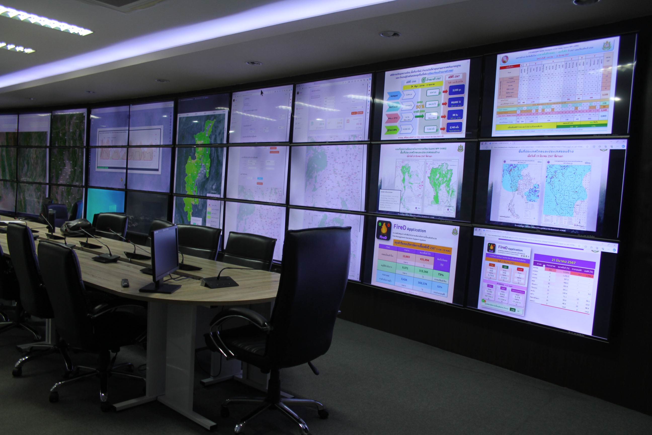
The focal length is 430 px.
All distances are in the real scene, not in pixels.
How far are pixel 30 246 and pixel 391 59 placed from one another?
137 inches

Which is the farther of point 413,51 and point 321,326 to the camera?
point 413,51

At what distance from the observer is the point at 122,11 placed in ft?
12.6

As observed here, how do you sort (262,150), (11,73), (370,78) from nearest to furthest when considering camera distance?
(370,78), (262,150), (11,73)

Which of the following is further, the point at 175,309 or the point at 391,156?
the point at 391,156

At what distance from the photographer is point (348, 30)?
11.8 feet

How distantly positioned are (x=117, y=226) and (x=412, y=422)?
12.8 feet

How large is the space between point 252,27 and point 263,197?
2068mm

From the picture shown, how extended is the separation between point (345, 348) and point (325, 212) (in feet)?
5.02

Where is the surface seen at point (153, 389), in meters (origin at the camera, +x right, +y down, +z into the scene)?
(-1.09, 1.09, 2.74)

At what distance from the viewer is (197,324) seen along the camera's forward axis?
3.00 metres

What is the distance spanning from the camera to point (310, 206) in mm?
4941

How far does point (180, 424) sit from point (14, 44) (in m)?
4.99

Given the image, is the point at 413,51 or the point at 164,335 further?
the point at 413,51

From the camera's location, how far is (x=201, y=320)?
9.82ft

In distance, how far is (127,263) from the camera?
3.36m

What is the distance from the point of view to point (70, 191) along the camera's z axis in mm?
8266

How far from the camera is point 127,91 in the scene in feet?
22.5

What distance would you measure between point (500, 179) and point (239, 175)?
3.35 m

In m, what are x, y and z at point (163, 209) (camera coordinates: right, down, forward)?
(-2.54, -0.12, 6.74)

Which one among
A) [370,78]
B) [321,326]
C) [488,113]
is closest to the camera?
[321,326]

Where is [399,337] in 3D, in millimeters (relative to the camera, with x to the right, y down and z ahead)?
(728, 1191, 4289)

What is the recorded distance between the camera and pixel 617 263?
3.06 metres
